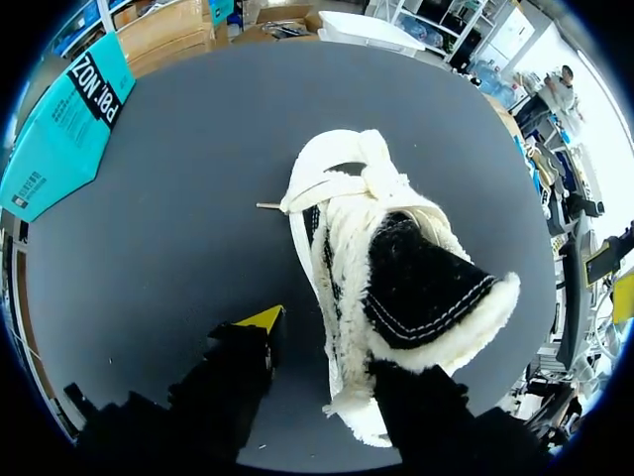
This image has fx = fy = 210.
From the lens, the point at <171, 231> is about 0.15 m away.
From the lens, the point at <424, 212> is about 0.10 m away.
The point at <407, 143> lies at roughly 0.22 m from the camera.
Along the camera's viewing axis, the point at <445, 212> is 0.20 m out.
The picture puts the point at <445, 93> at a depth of 0.29 m.
